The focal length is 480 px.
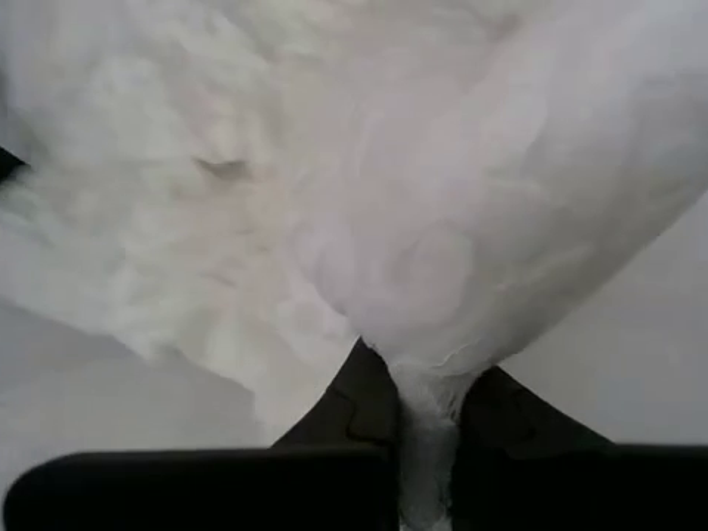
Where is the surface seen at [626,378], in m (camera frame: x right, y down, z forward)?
(0.125, 0.052, 0.214)

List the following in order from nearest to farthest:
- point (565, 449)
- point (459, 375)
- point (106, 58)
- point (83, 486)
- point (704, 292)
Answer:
point (83, 486)
point (565, 449)
point (459, 375)
point (704, 292)
point (106, 58)

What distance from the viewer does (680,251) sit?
206mm

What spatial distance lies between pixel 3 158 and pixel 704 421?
0.393 metres

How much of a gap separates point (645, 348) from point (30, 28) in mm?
393

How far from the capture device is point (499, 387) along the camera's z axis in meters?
0.073

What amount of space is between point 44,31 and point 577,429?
0.361 m

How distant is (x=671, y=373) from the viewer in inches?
8.18

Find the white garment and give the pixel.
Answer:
(434,397)

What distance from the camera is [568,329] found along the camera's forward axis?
0.734 ft

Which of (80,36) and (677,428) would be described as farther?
(80,36)

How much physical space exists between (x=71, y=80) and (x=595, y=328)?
0.322 meters

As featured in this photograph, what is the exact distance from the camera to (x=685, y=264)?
205mm

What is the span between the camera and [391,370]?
3.16 inches

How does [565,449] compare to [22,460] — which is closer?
[565,449]

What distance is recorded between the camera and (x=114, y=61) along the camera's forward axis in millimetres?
279

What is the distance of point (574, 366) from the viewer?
0.727 feet

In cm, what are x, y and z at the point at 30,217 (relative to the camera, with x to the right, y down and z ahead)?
(-19.8, -2.9, 29.4)
